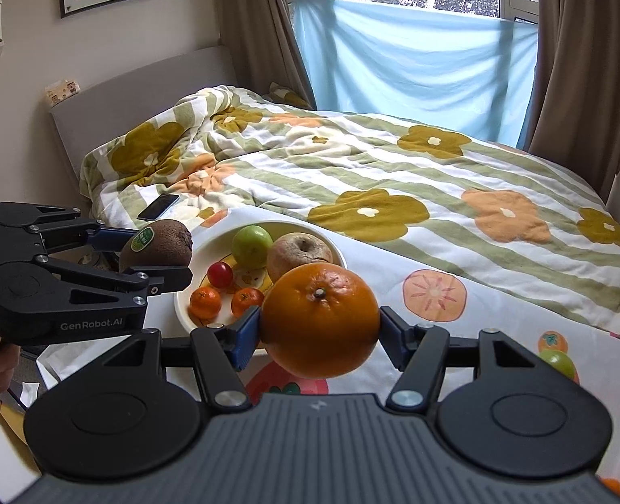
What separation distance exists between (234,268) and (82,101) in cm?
111.5

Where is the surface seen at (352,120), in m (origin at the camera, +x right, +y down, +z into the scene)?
(0.183, -0.567, 1.203)

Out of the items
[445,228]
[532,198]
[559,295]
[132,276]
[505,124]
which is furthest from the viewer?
[505,124]

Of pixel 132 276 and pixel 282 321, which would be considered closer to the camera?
pixel 282 321

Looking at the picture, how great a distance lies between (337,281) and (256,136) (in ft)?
3.709

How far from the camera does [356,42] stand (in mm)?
1284

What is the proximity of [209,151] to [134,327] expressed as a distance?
1054 millimetres

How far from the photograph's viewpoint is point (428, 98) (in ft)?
4.274

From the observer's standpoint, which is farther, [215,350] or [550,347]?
[550,347]

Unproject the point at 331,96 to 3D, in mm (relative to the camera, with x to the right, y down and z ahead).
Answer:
(119, -890, 1556)

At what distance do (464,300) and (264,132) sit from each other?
1.042 m

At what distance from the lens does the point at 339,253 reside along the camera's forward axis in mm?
346

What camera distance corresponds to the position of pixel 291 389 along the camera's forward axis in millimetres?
266

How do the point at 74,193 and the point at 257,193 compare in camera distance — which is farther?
the point at 74,193

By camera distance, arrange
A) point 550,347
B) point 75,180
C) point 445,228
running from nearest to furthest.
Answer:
1. point 550,347
2. point 445,228
3. point 75,180

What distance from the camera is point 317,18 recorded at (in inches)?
50.01

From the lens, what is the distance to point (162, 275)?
0.174 metres

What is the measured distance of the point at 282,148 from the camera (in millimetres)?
1059

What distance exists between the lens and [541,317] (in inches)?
11.25

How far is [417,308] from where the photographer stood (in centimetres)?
32.3

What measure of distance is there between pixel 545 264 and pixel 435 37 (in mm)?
1175

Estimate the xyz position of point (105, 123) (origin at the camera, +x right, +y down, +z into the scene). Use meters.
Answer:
(-0.852, -0.522, 0.949)

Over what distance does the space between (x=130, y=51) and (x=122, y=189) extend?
73.9cm
